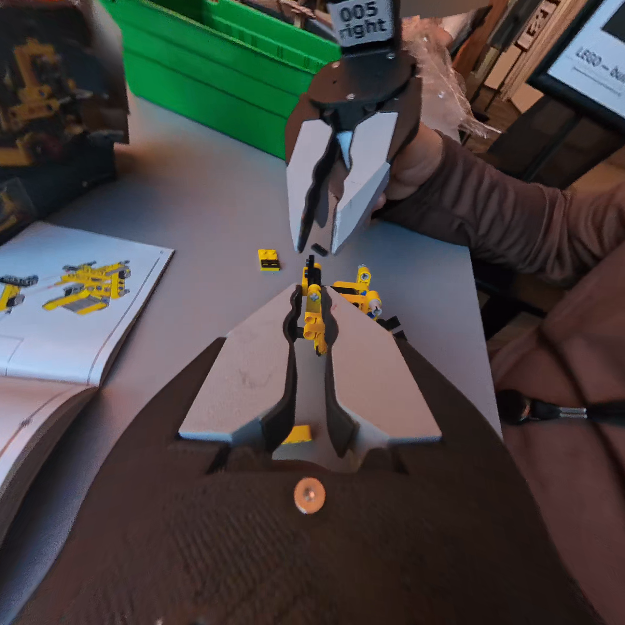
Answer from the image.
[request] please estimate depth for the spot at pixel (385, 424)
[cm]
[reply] ~6.6 centimeters
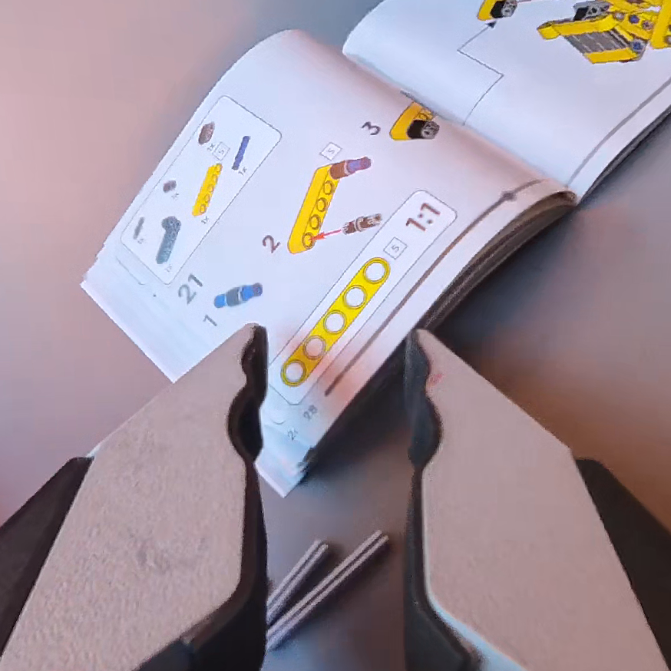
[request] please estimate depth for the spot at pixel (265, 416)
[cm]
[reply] ~16.6 centimeters
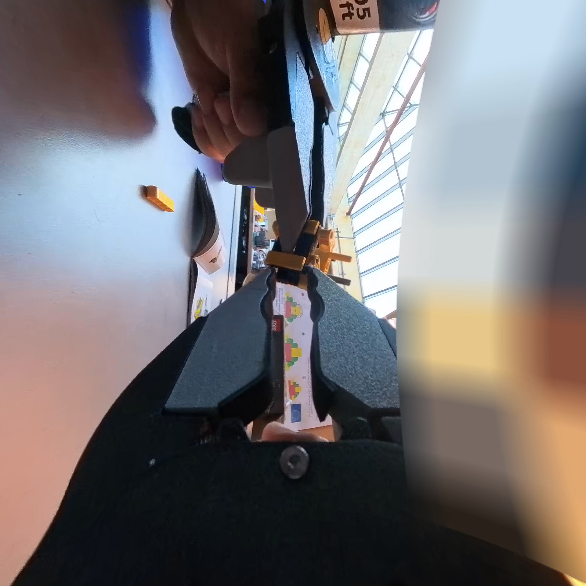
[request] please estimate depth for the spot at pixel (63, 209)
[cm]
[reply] ~10.1 centimeters
